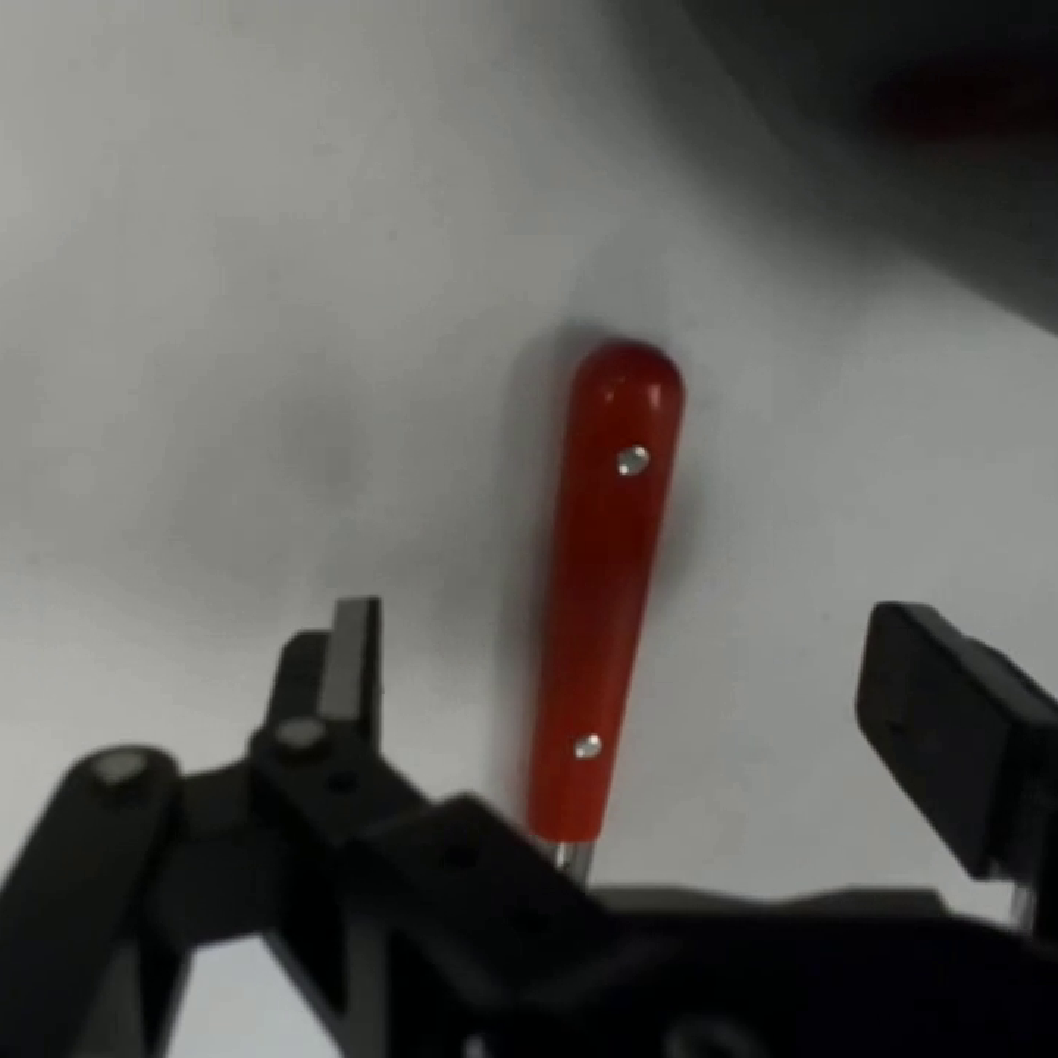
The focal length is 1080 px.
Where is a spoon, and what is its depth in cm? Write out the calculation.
Location: (604, 588)
Opposite edges: (543, 602), (643, 617)
Apparent span = √((643 − 543)² + (617 − 602)²) = 101 px
Physical span ≈ 1.7 cm
Distance from the camera = focal length × physical span ÷ apparent span = 1080 × 1.7 ÷ 101 = 18.2 cm
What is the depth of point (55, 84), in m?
0.144
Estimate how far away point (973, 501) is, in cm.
18.9
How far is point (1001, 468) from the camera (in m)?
0.187
